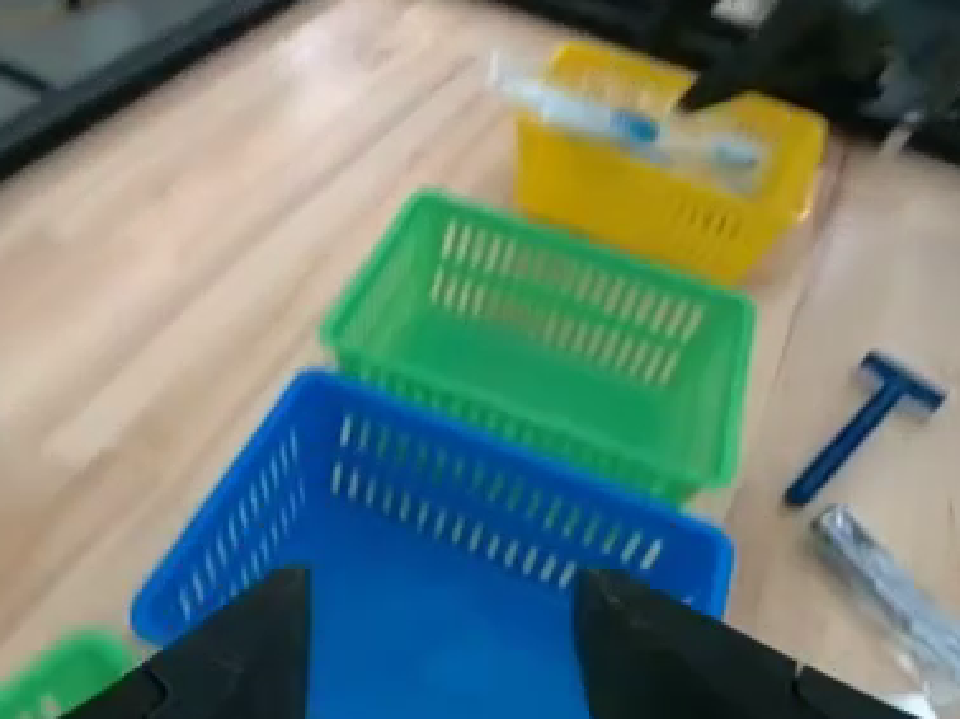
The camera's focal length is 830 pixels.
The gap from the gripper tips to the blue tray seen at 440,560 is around 19.8 cm.
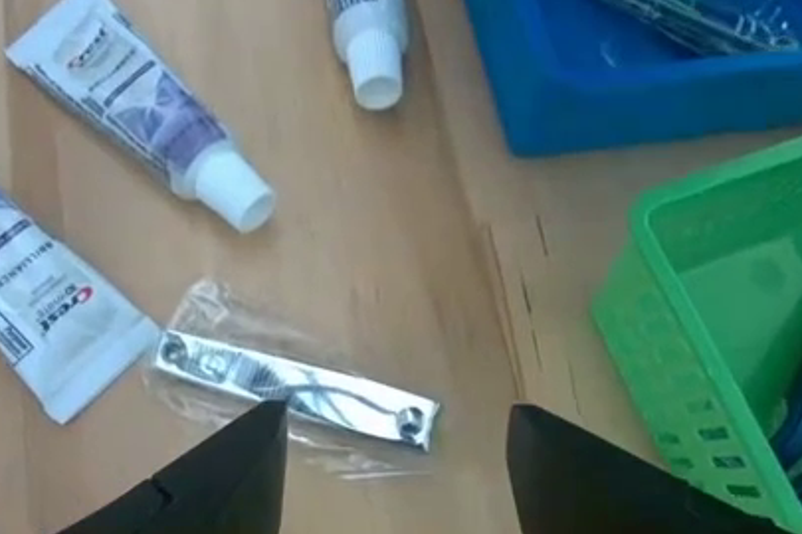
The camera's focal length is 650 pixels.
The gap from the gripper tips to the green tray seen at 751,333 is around 14.5 cm.
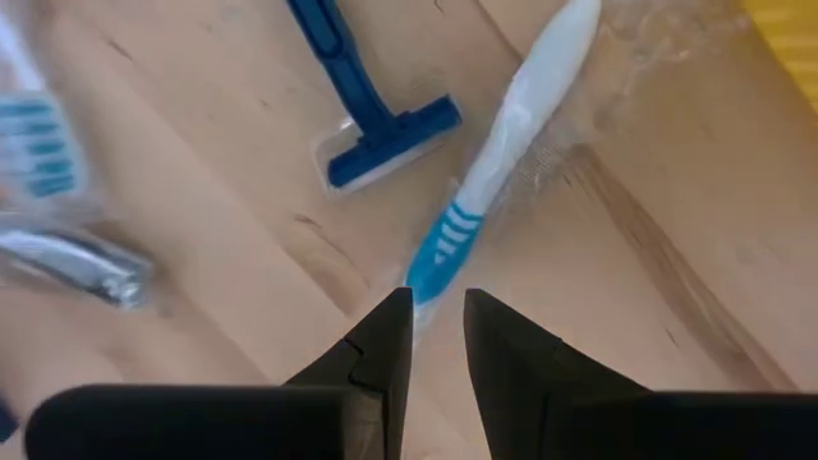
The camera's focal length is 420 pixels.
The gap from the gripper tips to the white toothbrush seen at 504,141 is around 4.5 cm.
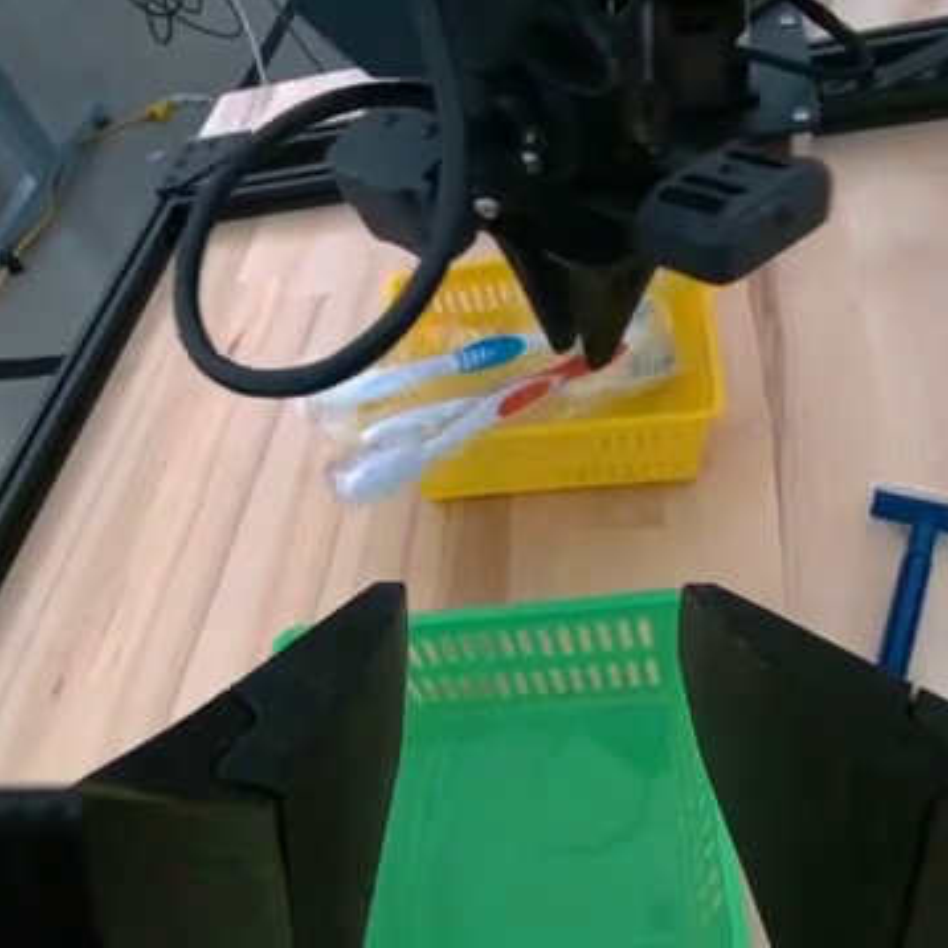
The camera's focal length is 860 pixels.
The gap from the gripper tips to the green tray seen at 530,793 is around 22.4 cm.
